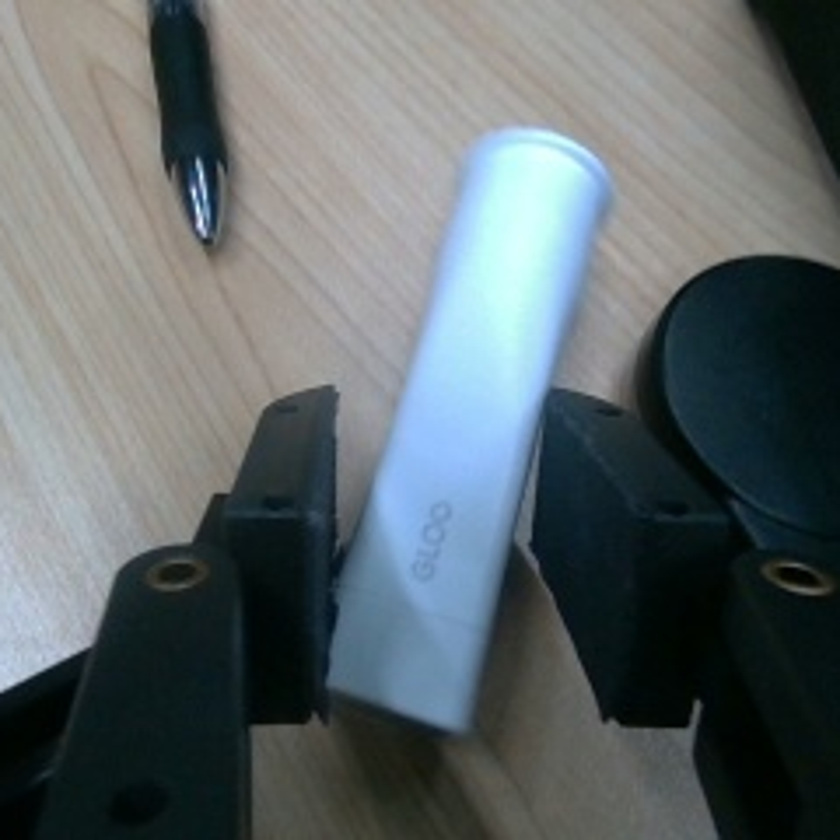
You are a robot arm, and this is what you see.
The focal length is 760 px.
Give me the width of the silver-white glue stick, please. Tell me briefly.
I'd estimate 17 mm.

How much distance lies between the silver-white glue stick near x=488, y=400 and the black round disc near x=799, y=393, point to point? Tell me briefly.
About 51 mm, straight-line.

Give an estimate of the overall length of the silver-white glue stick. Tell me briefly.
close to 79 mm

